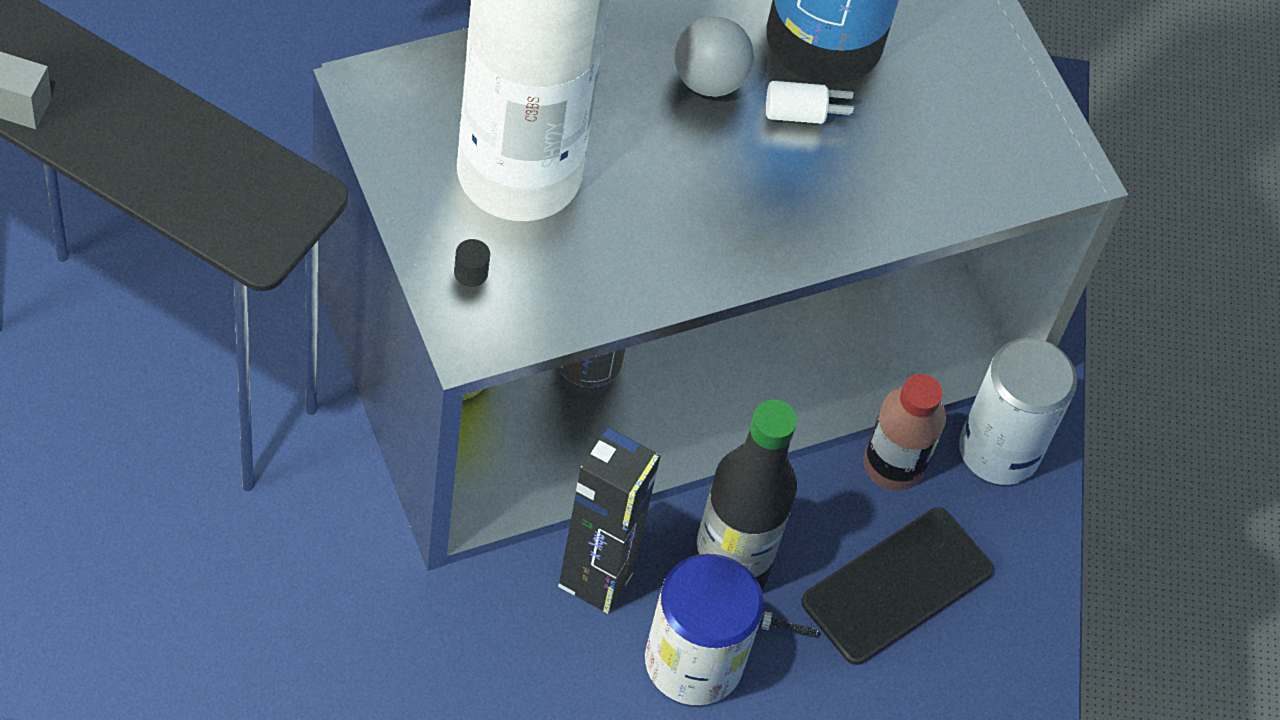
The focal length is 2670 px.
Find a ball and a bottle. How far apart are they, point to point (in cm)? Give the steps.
Ball: at (714, 56), depth ≈ 187.4 cm
Bottle: at (906, 434), depth ≈ 201.1 cm
Offset across the image ≈ 30.8 cm
Depth offset = 201.1 - 187.4 = 13.7 cm
Total distance = √(offset across the image² + depth offset²) = √(30.8² + 13.7²) = 33.7 cm
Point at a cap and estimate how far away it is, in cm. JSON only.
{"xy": [472, 262], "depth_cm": 179.6}
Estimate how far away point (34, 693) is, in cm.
191.8
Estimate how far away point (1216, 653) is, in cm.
280.2
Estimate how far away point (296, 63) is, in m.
2.23
